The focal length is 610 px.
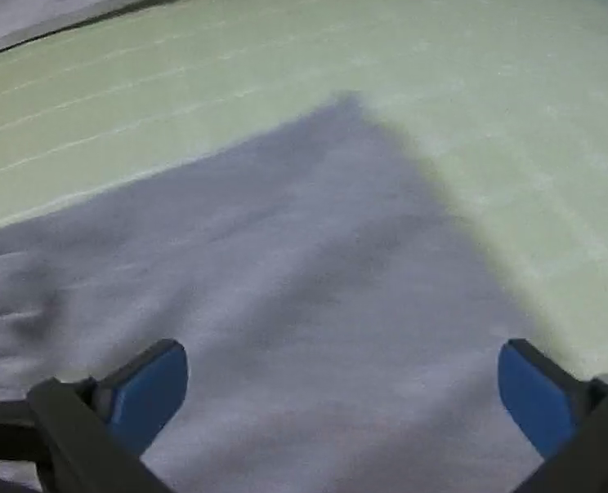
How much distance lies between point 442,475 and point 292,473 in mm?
50

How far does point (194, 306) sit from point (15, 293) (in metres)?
0.09

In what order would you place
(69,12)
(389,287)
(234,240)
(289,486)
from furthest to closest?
1. (69,12)
2. (234,240)
3. (389,287)
4. (289,486)

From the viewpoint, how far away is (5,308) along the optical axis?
0.26 metres

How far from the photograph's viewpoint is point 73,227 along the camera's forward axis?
0.28 metres

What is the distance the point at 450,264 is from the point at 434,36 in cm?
20.7

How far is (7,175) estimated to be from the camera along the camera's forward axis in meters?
0.33

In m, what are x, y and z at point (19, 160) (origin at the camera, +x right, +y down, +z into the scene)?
(-0.172, -0.049, 0.336)

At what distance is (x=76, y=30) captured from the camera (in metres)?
0.43

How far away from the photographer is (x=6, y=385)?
0.23m

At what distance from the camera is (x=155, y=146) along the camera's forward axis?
1.084 feet

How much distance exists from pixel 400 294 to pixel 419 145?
0.11m

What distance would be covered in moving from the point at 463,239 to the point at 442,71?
148 millimetres

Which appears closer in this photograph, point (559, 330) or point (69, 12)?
point (559, 330)

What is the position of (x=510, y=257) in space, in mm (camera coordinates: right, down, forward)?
(89, 6, 254)

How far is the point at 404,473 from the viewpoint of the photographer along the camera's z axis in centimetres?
19.2

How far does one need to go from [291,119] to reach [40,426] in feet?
0.90

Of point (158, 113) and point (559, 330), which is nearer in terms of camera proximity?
point (559, 330)

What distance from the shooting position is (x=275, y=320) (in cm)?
22.8

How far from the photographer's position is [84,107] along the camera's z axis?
0.36 m

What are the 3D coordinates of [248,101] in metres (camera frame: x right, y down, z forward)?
(-0.033, -0.084, 0.347)

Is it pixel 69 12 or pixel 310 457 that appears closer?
pixel 310 457

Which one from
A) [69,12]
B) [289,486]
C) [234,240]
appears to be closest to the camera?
[289,486]
